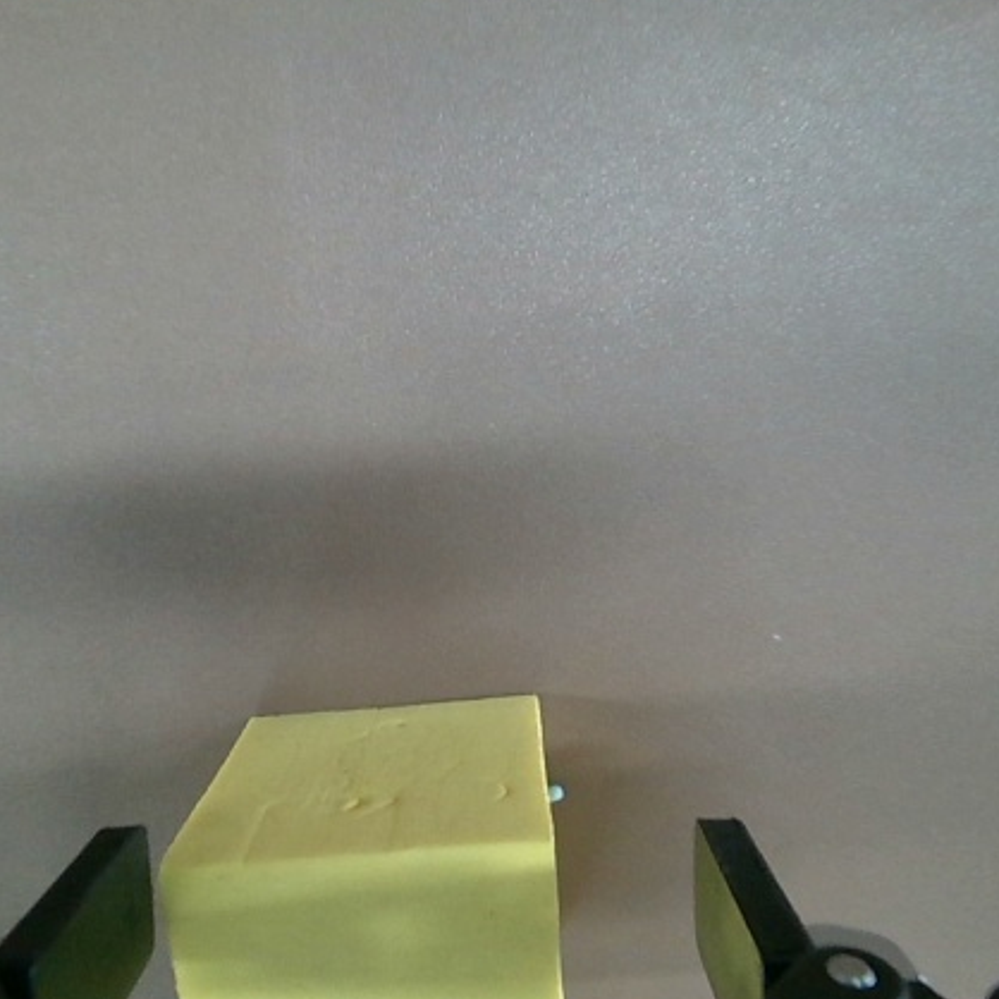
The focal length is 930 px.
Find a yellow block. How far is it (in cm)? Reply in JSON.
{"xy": [359, 880], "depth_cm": 13.8}
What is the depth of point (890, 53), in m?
0.174
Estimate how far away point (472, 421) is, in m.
0.186
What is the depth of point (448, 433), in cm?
18.6
